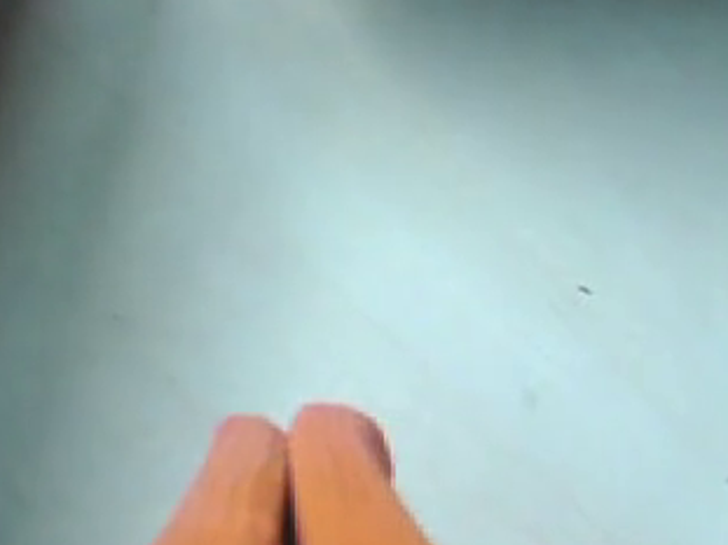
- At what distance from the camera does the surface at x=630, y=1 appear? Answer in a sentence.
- The distance between the lens and the surface at x=630, y=1 is 236 millimeters.
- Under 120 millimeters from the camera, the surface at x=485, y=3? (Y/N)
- N.
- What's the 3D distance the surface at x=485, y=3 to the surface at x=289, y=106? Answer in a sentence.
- The surface at x=289, y=106 lies at a distance from the surface at x=485, y=3 of about 46 millimeters.
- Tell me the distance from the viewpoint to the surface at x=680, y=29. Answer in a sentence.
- Measured from the camera, the surface at x=680, y=29 is 235 millimeters away.
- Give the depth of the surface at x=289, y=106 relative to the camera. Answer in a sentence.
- The surface at x=289, y=106 is at a depth of 241 millimeters.
